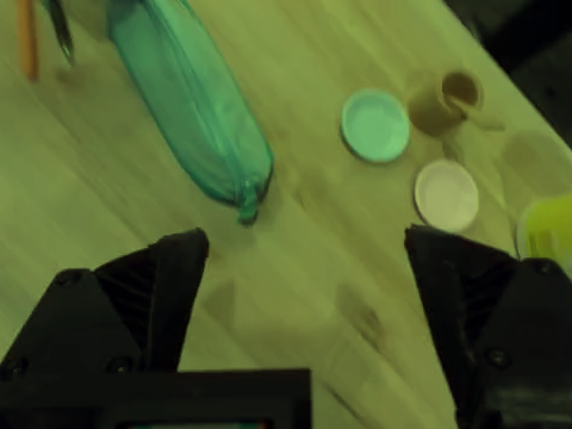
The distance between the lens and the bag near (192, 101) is 34.4 cm.
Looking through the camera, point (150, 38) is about 35.9 cm away.
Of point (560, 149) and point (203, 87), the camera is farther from point (560, 149).
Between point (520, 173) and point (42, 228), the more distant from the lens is point (520, 173).
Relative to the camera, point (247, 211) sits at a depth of 39.3 cm.
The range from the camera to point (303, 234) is 44.2 cm.
